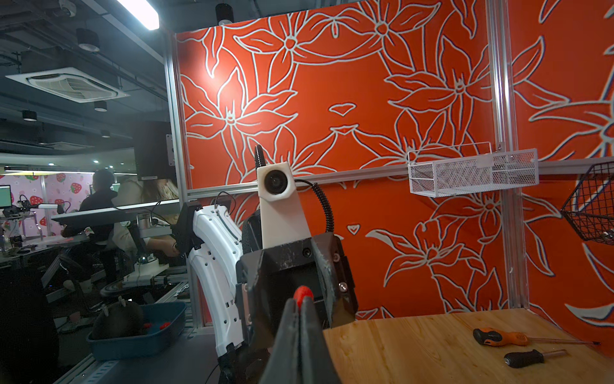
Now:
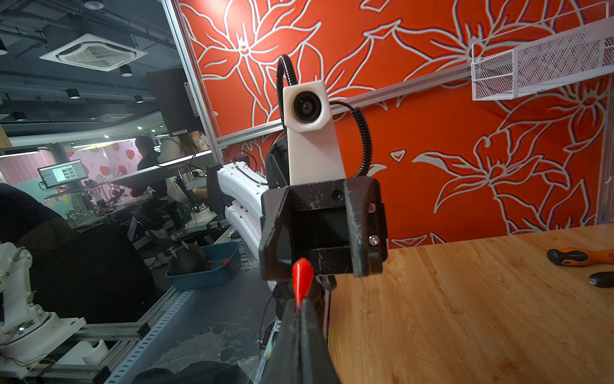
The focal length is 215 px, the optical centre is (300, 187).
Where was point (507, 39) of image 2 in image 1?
[431, 153]
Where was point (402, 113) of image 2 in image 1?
[357, 193]
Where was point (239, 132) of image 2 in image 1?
[211, 187]
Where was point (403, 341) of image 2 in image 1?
out of view
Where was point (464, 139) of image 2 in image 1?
[405, 222]
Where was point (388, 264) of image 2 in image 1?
[340, 337]
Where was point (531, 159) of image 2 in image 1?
[456, 246]
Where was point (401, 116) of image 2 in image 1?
[356, 196]
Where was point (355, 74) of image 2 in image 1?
[322, 156]
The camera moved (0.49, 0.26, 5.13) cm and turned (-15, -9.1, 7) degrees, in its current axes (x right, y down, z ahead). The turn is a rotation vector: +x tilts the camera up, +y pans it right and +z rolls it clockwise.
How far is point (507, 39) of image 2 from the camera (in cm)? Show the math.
In image 1: (431, 153)
Lens distortion: small, but non-square pixels can throw off triangulation
Estimated depth ≈ 51.8 cm
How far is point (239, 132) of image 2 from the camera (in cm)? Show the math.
In image 1: (211, 187)
Lens distortion: small
Without the rotation = (211, 187) rotated by (15, 9.1, -7) degrees = (244, 140)
Parallax in y = 140 − 132 = 8 px, too small to triangulate
Estimated depth ≈ 66.4 cm
